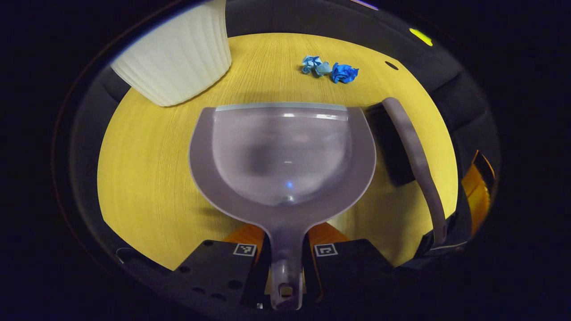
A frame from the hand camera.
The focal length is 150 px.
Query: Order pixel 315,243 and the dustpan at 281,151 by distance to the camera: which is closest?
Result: Pixel 315,243.
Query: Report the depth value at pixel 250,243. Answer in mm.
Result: About 86 millimetres.
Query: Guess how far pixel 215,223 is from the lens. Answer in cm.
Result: About 16.5 centimetres.
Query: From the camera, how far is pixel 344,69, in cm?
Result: About 19.7 centimetres.
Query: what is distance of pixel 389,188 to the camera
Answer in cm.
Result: About 18.5 centimetres.
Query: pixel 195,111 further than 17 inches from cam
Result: No.
